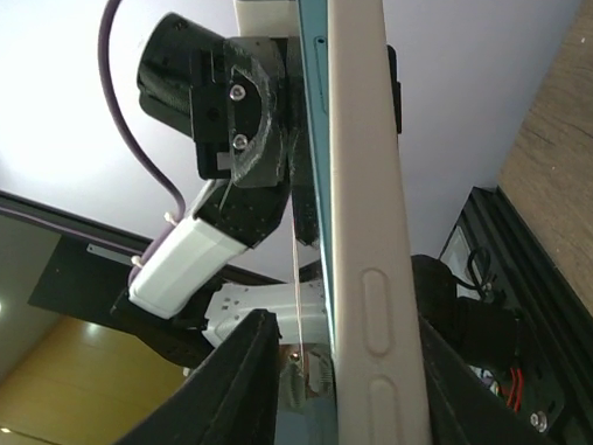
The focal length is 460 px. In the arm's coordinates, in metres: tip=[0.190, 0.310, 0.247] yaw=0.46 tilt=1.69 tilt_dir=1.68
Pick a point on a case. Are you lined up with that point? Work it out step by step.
Case: at (363, 183)
Spot straight below the gripper: right of the picture
Gap right in the picture ≈ 0.033 m (as if seen from straight overhead; perspective puts the point's pixel left of the landing spot)
Gap up in the picture ≈ -0.006 m
Picture right, in the arm's axes = (cos(yaw), sin(yaw)) = (cos(0.46), sin(0.46)) = (0.896, 0.444)
Picture up, in the arm's axes = (-sin(yaw), cos(yaw)) = (-0.444, 0.896)
Move = gap right · picture right + gap up · picture up = 0.033 · (0.896, 0.444) + (-0.006) · (-0.444, 0.896) = (0.032, 0.009) m
Goal = tip + move = (0.190, 0.310) + (0.032, 0.009) = (0.222, 0.319) m
Distance to move = √(0.032² + 0.009²) = 0.033 m
Lined up (within 0.02 m)? 0.033 ≥ 0.02, so no
